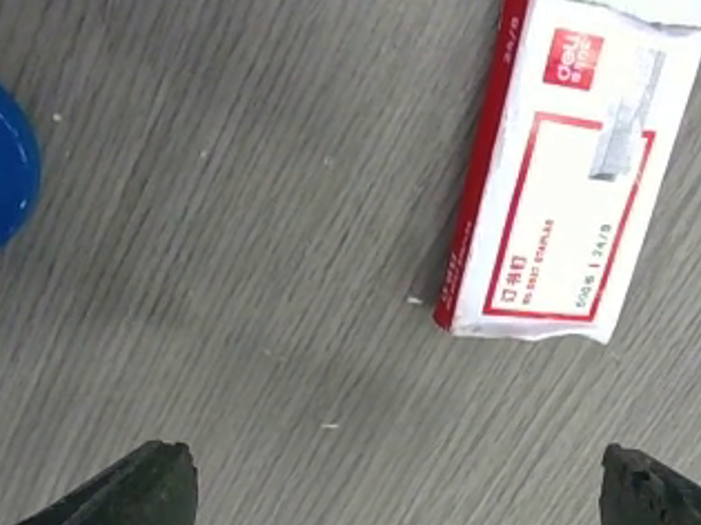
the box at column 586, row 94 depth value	16.5 cm
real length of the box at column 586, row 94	6.6 cm
